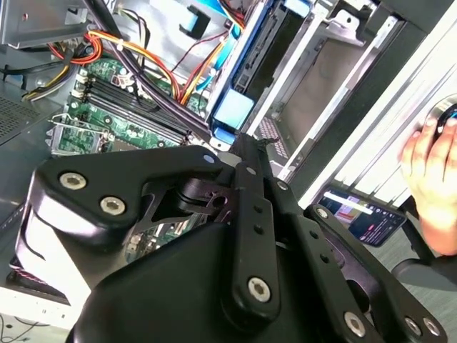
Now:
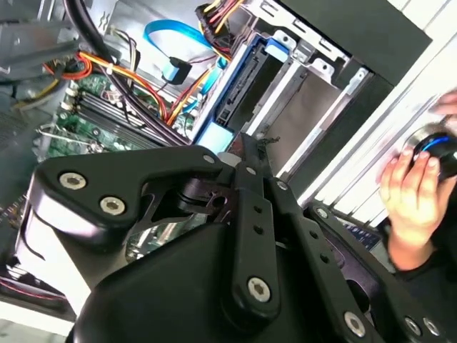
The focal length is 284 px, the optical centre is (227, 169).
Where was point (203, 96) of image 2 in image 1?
[216, 71]
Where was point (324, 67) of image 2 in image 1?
[348, 20]
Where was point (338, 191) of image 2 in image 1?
[358, 170]
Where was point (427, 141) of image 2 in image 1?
[452, 110]
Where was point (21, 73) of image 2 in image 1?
[31, 60]
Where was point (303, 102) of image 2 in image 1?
[321, 73]
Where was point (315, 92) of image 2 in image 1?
[335, 58]
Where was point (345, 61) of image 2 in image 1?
[372, 10]
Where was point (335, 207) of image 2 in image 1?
[357, 187]
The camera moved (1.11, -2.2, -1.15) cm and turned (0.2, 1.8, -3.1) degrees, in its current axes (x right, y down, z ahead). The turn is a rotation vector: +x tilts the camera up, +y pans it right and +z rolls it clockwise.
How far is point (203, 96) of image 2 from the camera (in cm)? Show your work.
Same point in image 1: (216, 71)
Lens distortion: small
Without the rotation = (216, 71) rotated by (-0.2, -1.8, 3.1) degrees = (212, 71)
Shift in y = 71 - 96 = -25 px
Pixels from centre = 71 - 169 = -98 px
Depth = (focal length * move down - pixels from centre * move ahead) / shift = (284 * (-2.2) - (-98) * (-1.15)) / (-25) = (-624.8 - 112.7) / (-25) = -737.5 / (-25) = 29.5 cm
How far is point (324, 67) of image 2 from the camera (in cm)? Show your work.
Same point in image 1: (348, 20)
Lens distortion: small
Without the rotation = (348, 20) rotated by (-0.2, -1.8, 3.1) degrees = (345, 30)
Shift in y = 30 - 67 = -37 px
Pixels from centre = 30 - 169 = -139 px
Depth = (focal length * move down - pixels from centre * move ahead) / shift = (284 * (-2.2) - (-139) * (-1.15)) / (-37) = (-624.8 - 159.85) / (-37) = -784.65 / (-37) = 21.2 cm
